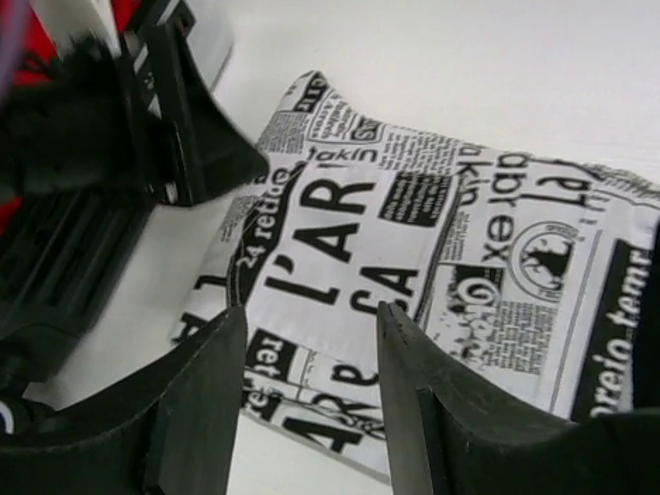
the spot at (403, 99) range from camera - 18 inches
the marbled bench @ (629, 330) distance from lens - Not found
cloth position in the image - (441, 213)
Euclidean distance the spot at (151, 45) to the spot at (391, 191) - 7 inches
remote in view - No
